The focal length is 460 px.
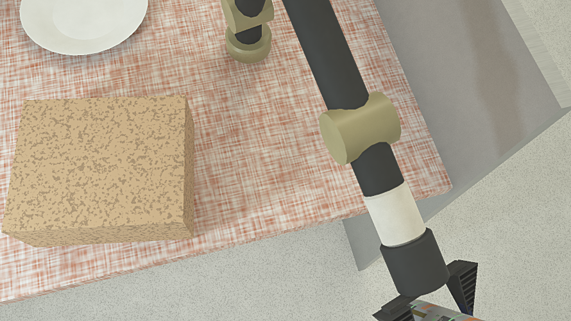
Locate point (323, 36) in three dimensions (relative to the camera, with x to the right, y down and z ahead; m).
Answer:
(0.038, -0.126, 0.463)

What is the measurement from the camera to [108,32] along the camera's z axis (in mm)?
791

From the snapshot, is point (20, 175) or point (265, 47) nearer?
point (20, 175)

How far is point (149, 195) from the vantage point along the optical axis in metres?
0.590

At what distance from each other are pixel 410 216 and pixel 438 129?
0.971 feet

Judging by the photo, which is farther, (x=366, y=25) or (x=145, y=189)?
(x=366, y=25)

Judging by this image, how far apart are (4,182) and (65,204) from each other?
177 mm

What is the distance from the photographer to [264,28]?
0.774 meters

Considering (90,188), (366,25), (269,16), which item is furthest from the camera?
(366,25)

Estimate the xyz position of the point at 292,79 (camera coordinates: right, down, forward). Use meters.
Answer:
(0.011, -0.138, 0.778)

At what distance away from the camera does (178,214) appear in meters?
0.582

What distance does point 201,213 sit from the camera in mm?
681

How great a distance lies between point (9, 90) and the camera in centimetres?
74.3

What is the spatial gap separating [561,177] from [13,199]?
5.394ft

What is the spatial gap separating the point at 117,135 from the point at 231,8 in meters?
0.250

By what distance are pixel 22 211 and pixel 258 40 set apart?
0.435 m

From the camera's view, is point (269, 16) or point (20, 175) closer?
point (20, 175)

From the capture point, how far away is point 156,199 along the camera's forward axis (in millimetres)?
588

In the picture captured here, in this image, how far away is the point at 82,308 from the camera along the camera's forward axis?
1339 mm

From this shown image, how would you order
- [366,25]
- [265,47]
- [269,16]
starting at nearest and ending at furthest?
[269,16], [265,47], [366,25]

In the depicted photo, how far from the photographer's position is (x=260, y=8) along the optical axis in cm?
66.7

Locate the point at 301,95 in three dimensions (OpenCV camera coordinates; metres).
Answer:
(0.026, -0.109, 0.767)

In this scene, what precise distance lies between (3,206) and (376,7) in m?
0.704
